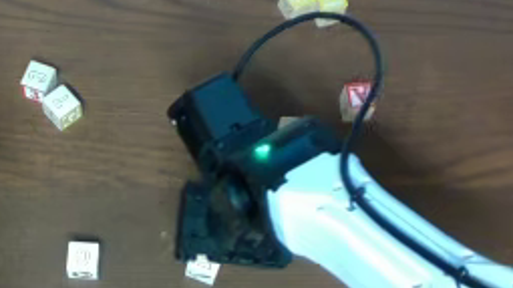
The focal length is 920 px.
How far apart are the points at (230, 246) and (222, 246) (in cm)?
1.4
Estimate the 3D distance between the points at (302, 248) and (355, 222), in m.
0.059
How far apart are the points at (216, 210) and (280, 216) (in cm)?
15.6
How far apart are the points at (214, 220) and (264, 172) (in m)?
0.158
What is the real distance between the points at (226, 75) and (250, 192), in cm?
11.8
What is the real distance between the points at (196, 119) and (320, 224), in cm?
17.6
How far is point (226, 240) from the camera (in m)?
0.779
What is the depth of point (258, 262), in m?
0.813
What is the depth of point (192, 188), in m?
0.815
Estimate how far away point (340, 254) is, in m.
0.573
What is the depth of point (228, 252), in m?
0.806
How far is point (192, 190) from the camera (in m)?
0.814
